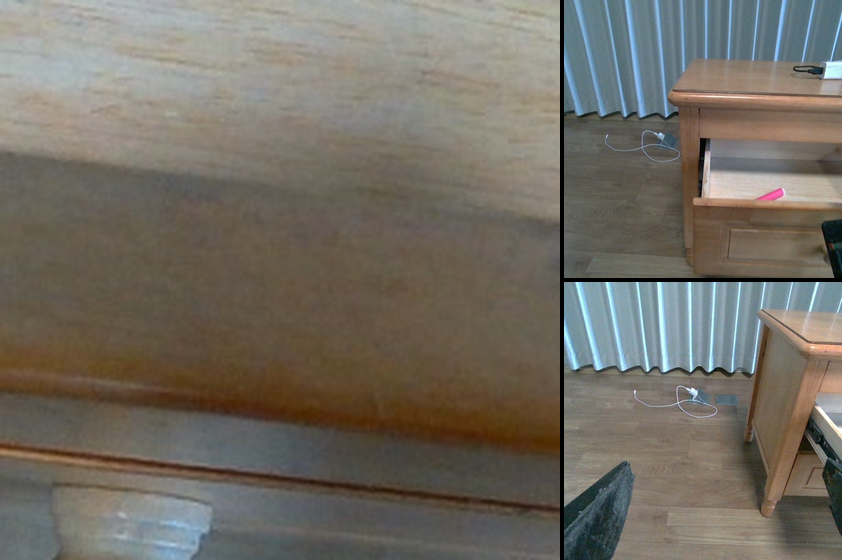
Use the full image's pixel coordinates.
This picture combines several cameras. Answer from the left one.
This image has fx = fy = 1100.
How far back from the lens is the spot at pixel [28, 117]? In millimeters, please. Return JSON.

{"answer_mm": 152}

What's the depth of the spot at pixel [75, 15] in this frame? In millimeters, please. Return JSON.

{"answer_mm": 160}

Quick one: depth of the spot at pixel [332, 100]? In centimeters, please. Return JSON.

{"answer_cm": 15.9}

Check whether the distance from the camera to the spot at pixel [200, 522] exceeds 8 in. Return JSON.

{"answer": false}

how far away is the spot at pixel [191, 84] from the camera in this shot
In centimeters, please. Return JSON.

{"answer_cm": 15.7}

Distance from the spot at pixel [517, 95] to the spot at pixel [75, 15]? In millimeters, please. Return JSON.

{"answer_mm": 66}

